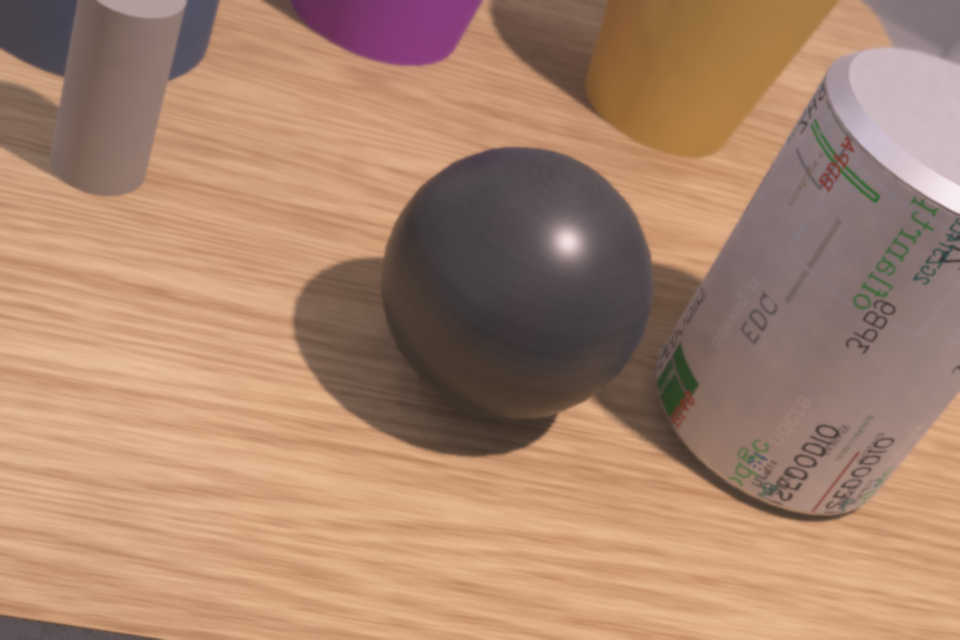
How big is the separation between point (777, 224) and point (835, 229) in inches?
0.76

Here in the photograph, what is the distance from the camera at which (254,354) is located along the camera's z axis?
0.356 meters

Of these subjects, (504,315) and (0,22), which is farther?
(0,22)

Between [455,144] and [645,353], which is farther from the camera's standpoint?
[455,144]

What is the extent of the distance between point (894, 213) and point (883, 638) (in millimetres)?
115

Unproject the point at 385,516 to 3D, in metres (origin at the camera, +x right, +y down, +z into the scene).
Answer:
(-0.023, 0.047, 0.332)

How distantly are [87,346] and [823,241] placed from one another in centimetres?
18.1

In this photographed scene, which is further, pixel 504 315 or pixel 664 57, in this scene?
pixel 664 57

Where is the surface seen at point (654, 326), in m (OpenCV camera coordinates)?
(0.054, 0.002, 0.424)

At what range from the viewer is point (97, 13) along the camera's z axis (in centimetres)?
34.5

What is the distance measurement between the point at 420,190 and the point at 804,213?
9.5 centimetres

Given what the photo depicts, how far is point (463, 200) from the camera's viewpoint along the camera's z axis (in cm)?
33.1

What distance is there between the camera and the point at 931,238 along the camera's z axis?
12.51 inches

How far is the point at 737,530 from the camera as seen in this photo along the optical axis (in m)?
0.370

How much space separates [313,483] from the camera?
332 millimetres

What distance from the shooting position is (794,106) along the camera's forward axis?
565 millimetres

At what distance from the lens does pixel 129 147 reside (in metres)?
0.373

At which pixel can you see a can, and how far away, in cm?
(832, 296), 33.6 cm
